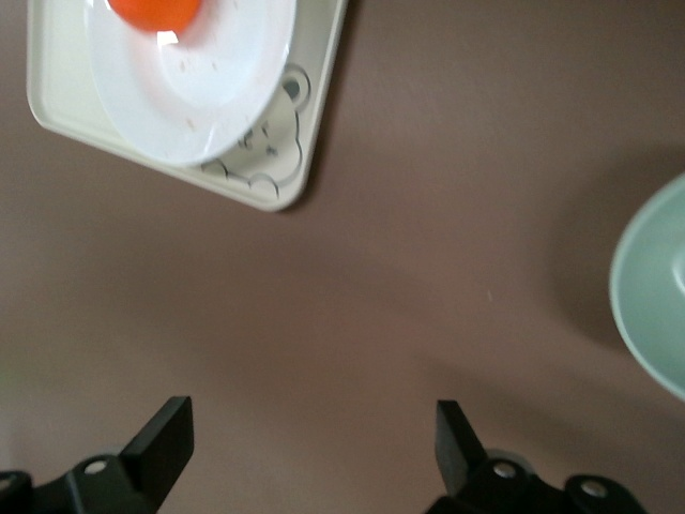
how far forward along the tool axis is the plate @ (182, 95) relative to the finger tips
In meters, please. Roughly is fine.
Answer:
0.23 m.
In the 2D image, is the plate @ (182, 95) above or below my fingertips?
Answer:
Above.
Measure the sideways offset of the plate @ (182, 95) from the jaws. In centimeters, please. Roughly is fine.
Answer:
13 cm to the left.
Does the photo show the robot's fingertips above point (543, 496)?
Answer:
Yes.
